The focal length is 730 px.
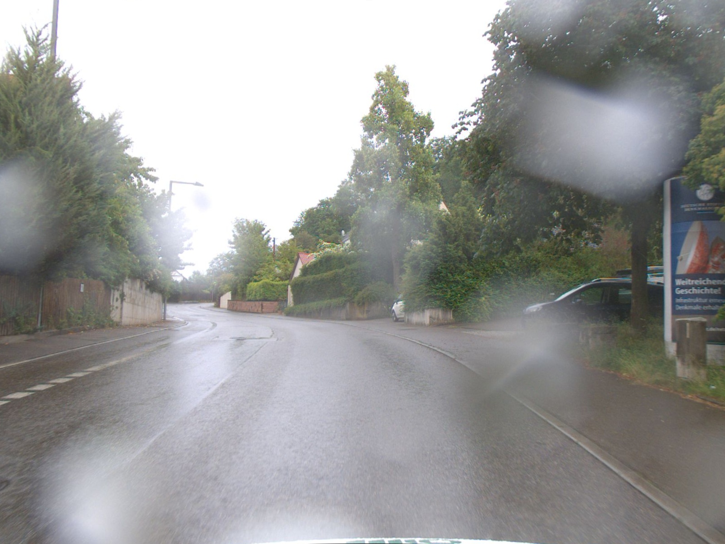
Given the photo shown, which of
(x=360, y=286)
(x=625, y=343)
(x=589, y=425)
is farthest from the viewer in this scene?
(x=360, y=286)

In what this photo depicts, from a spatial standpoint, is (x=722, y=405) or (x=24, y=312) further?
(x=24, y=312)

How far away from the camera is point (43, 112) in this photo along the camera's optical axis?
45.6 feet

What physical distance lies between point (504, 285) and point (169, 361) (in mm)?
20880

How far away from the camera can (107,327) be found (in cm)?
2234

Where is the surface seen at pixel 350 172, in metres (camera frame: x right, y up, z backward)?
(-0.82, 6.46, -49.79)

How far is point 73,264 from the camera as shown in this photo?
16.6m

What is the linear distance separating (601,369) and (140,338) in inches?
460

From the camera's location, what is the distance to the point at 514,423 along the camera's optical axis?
24.7 ft

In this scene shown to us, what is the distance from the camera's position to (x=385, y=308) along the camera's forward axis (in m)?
45.5

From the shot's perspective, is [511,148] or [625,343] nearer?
[625,343]

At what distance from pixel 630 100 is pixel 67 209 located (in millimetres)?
11140

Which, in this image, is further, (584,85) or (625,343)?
(625,343)

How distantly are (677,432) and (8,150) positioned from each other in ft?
39.8

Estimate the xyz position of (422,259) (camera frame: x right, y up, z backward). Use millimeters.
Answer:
(2547, 488, -31091)

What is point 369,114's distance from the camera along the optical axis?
47763 millimetres

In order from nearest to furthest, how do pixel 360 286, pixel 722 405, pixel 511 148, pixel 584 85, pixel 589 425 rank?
pixel 589 425
pixel 722 405
pixel 584 85
pixel 511 148
pixel 360 286

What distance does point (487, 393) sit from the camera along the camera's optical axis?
31.1 feet

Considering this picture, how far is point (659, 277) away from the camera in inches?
613

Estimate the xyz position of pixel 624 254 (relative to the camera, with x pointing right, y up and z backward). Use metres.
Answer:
(13.47, 0.86, -37.57)

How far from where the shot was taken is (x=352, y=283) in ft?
158

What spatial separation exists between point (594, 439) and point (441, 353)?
320 inches

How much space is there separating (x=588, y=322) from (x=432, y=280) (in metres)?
13.5
